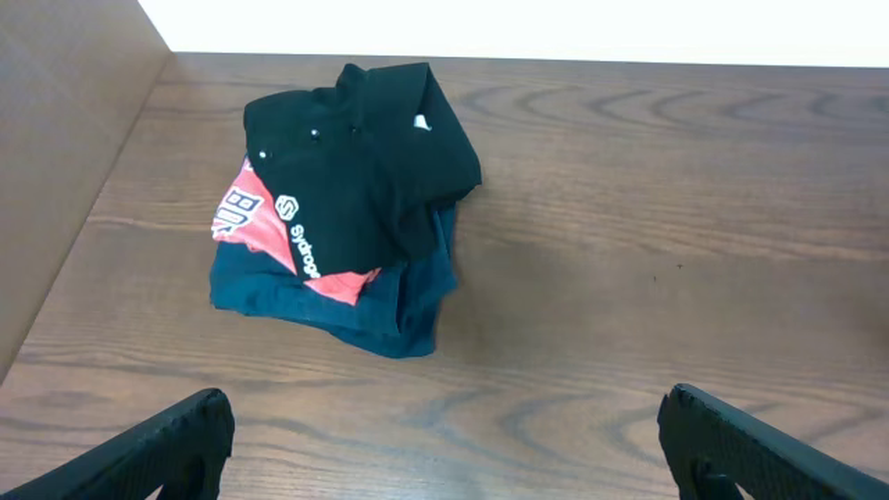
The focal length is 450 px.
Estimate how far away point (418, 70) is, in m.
0.503
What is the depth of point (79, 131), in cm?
61.7
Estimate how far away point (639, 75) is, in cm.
70.6
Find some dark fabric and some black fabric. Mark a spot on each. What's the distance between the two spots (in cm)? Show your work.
Dark fabric: pixel (386, 325), depth ~ 45.2 cm
Black fabric: pixel (371, 171), depth ~ 43.4 cm
Gap in the image plane ~ 15.2 cm
Depth gap = 45.2 - 43.4 = 1.8 cm
Total distance = sqrt(gap in the image plane**2 + depth gap**2) = sqrt(15.2**2 + 1.8**2) = 15.3 cm
